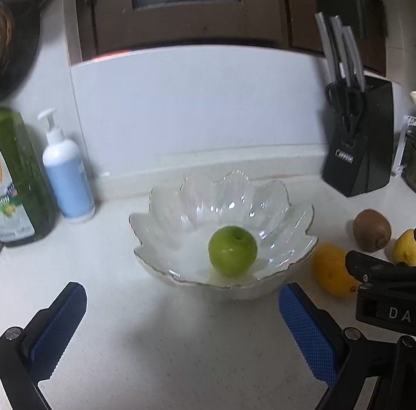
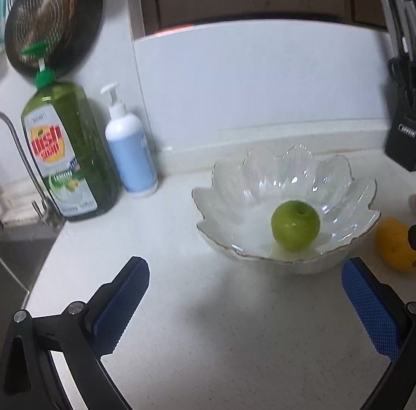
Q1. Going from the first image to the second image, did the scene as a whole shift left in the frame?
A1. no

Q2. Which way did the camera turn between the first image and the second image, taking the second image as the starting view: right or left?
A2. right

